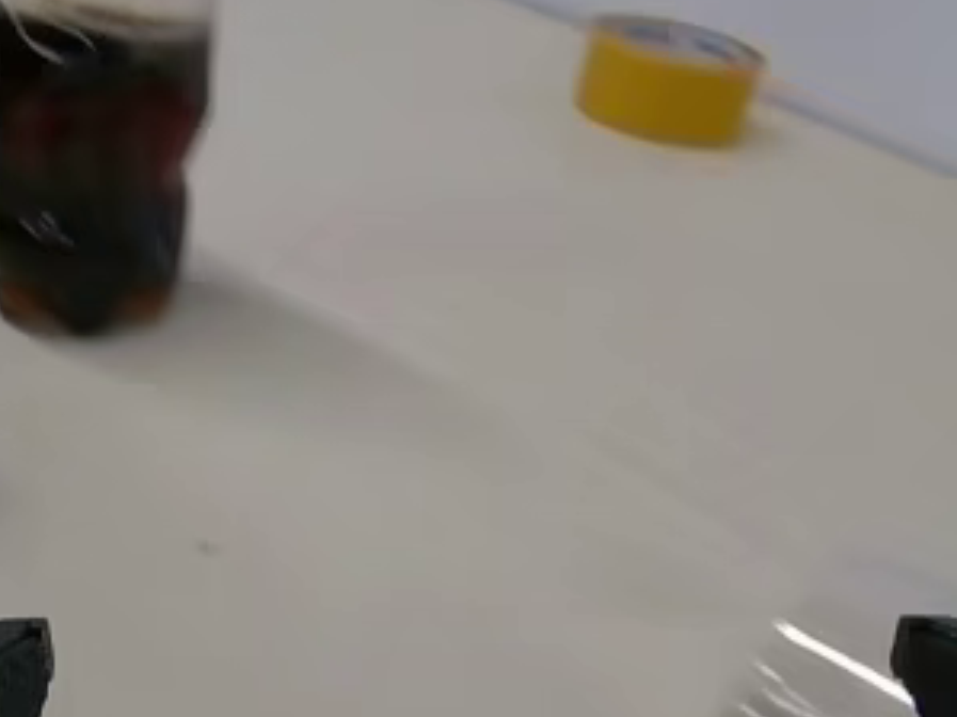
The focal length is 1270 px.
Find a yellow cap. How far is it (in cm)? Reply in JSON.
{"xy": [670, 81], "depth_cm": 57.4}
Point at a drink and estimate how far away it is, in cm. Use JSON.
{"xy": [88, 104], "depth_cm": 32.6}
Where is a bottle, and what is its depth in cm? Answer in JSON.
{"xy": [94, 33], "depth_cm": 31.7}
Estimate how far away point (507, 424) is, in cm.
36.8
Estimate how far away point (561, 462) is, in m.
0.357
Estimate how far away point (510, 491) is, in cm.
34.1
